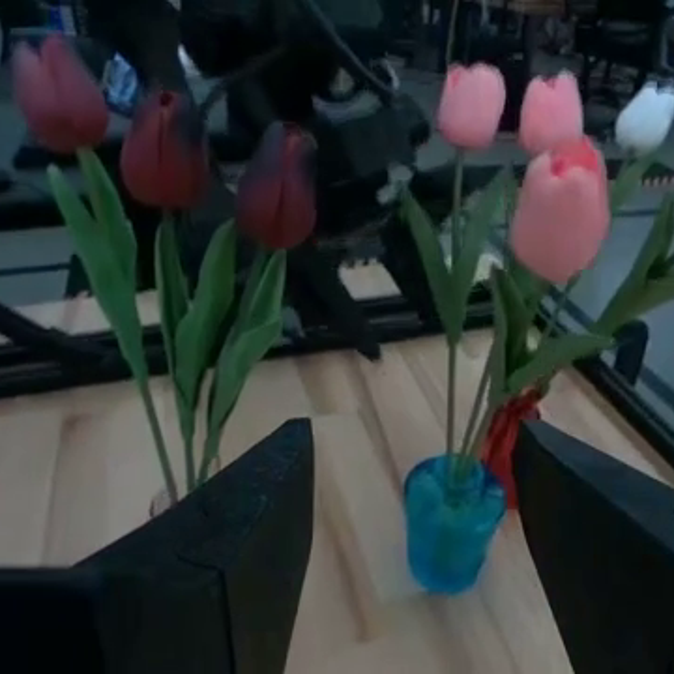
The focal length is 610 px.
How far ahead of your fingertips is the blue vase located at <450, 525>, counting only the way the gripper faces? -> Estimated 22.9 centimetres.
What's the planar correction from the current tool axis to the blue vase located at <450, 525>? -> The gripper should go 4.5 centimetres to the right and 19.4 centimetres down.
